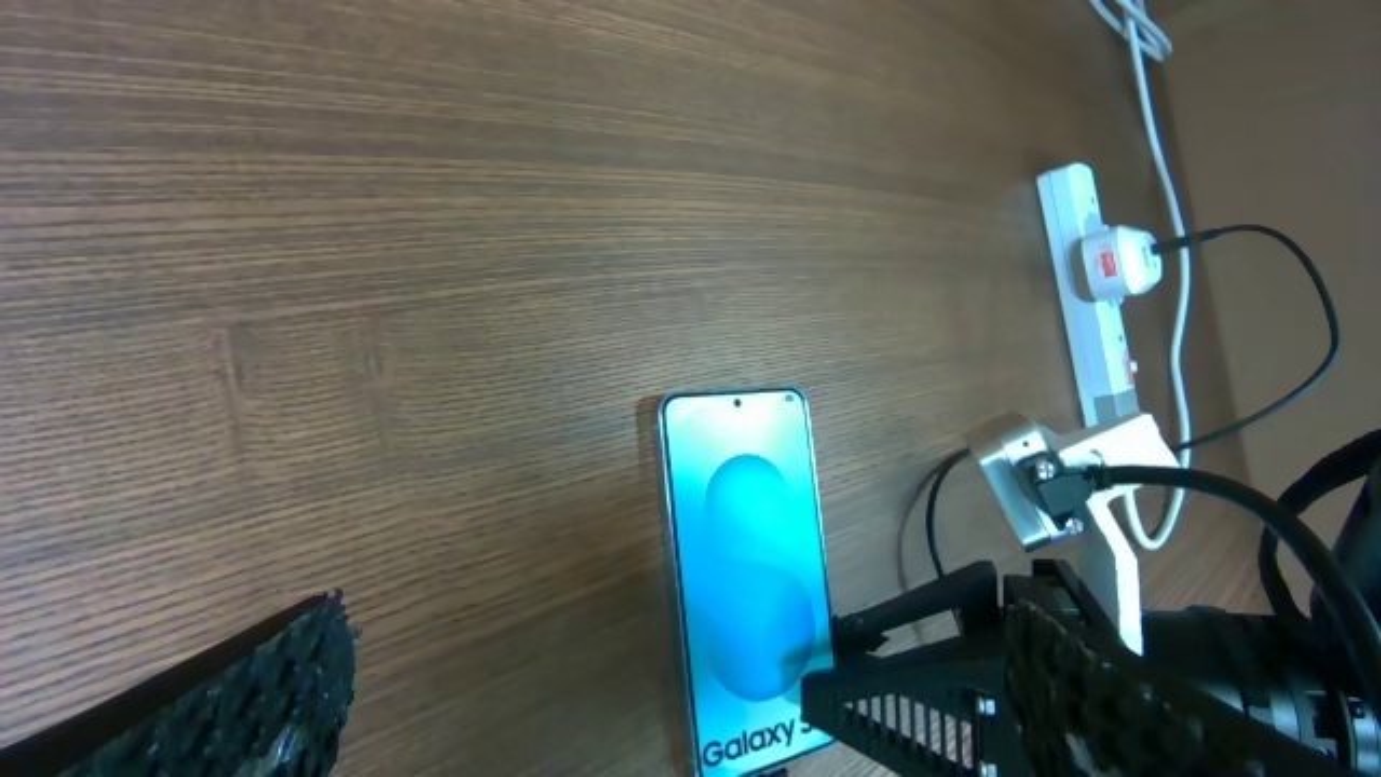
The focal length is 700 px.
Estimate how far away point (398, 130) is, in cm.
22.2
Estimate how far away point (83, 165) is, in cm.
17.1
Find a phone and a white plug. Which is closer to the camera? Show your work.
Phone: pixel (749, 585), depth ≈ 27.4 cm
White plug: pixel (1125, 270), depth ≈ 47.2 cm
Compare the depths: 27.4 < 47.2
Closer: phone
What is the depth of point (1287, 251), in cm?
70.9
